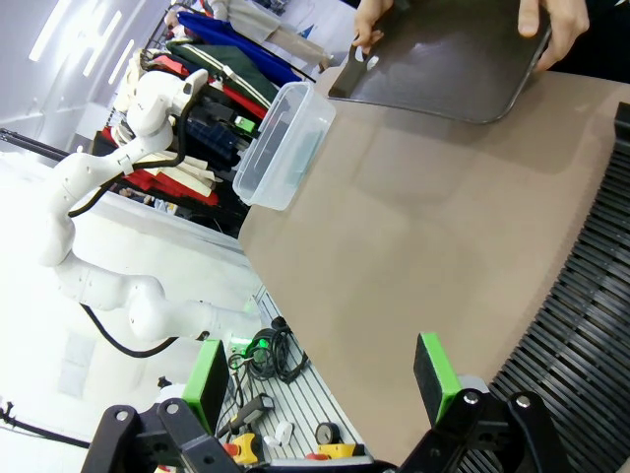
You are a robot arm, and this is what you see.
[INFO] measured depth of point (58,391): 56.0 in
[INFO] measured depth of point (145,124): 28.1 in
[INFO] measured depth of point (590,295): 10.7 in
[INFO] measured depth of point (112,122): 55.9 in
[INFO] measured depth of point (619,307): 9.5 in
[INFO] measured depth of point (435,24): 18.6 in
